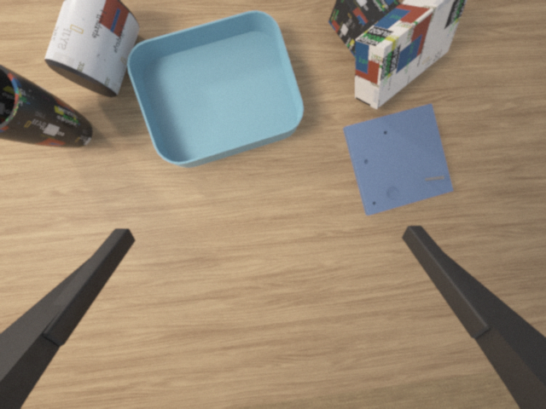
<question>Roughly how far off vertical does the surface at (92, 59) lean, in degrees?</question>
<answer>45</answer>
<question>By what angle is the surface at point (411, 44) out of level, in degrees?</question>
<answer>55</answer>
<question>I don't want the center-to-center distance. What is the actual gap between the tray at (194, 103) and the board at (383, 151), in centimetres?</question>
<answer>7</answer>
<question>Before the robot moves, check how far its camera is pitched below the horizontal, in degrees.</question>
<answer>87</answer>
